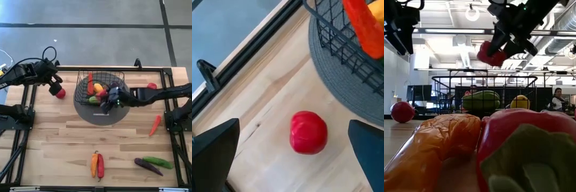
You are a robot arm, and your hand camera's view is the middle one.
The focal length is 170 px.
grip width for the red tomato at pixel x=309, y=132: 5.8cm
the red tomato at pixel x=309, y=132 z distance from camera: 26.0cm
